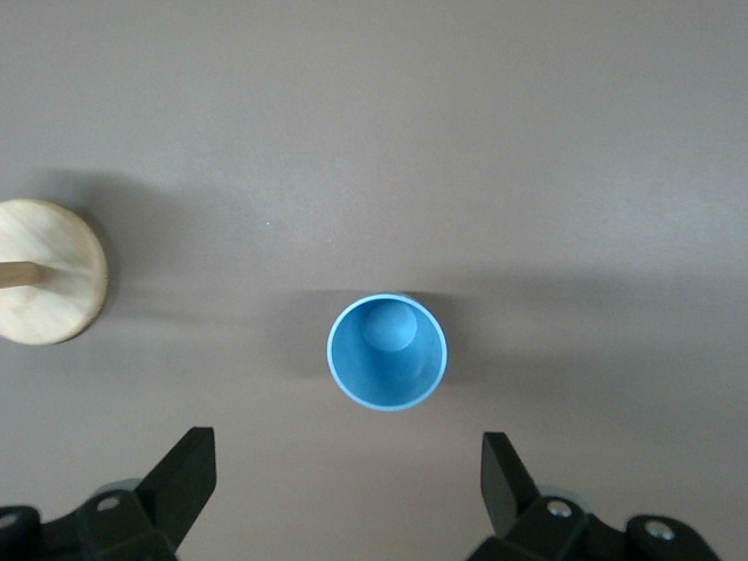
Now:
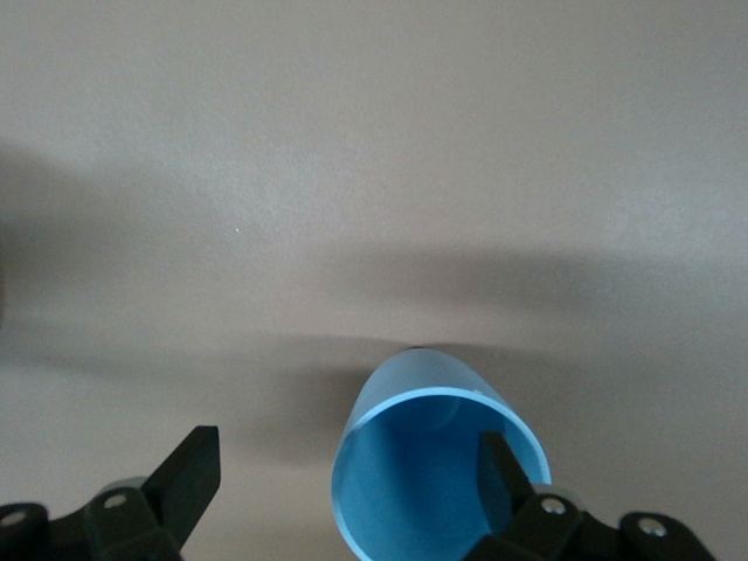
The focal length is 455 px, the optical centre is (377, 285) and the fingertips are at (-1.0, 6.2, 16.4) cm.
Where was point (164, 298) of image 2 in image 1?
[218, 271]
